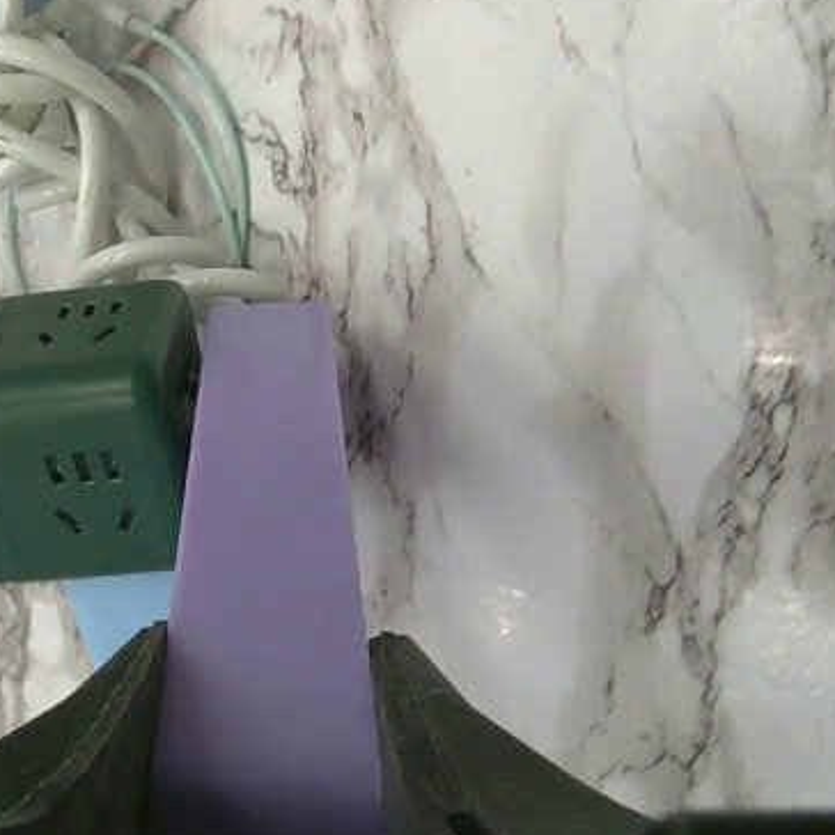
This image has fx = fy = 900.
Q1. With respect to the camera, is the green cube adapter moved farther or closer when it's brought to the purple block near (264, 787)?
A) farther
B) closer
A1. B) closer

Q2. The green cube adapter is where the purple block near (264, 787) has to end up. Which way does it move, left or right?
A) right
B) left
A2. B) left

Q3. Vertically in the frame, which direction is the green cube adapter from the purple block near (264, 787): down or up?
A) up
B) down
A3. A) up

